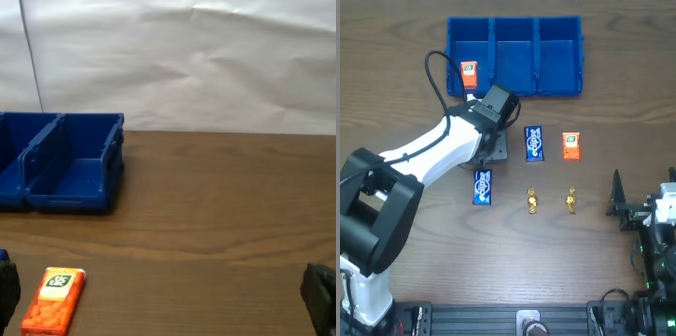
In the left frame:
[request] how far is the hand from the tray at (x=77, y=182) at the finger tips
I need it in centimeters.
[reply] 37.1 cm
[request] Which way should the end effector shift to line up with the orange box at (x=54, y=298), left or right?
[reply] Left
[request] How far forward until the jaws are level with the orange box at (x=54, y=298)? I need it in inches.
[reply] 4.1 in
